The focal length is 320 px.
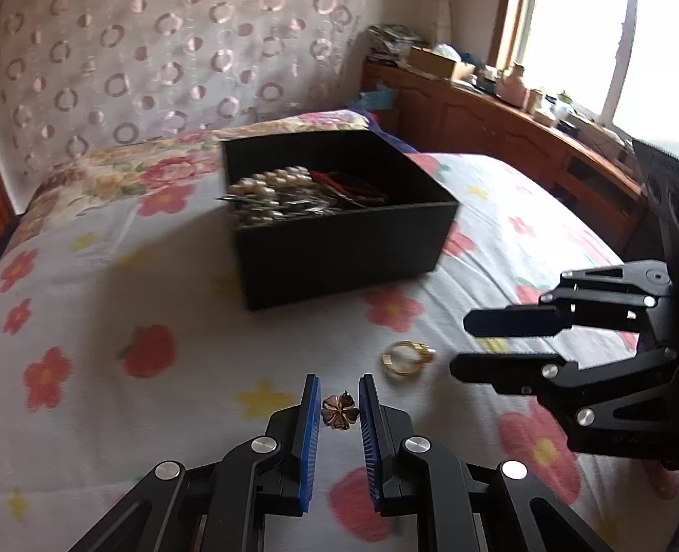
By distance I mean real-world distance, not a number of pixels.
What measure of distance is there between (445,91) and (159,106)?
161.7 centimetres

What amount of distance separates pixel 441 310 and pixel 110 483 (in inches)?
8.19

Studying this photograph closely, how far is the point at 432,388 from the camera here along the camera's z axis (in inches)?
5.86

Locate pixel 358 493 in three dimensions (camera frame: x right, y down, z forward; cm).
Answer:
(0.8, 9.0, 10.9)

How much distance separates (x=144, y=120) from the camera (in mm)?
1455

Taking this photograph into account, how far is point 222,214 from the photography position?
24.1 centimetres

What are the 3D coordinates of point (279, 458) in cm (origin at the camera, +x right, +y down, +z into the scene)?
(-1.6, 4.8, 7.3)

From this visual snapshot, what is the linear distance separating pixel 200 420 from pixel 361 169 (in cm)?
22.6

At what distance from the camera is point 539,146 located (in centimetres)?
108.0

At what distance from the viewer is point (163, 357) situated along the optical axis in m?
0.146

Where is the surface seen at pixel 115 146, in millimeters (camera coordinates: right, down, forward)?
(-1343, -822, 1444)

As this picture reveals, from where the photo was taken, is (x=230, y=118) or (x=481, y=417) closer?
(x=481, y=417)

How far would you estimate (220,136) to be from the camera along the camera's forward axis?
1.100 meters

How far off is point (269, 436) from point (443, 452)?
50 mm

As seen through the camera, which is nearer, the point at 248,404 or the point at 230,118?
the point at 248,404

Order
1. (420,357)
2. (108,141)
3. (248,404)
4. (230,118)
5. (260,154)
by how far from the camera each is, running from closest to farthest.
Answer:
(248,404) < (420,357) < (260,154) < (108,141) < (230,118)

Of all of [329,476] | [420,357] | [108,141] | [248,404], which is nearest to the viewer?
[329,476]

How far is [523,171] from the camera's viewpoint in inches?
46.97

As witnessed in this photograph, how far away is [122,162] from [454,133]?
153.6 centimetres

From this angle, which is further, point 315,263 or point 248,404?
point 315,263

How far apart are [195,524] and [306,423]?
4.5 centimetres

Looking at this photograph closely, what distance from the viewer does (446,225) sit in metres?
0.180

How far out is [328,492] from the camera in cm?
10.9
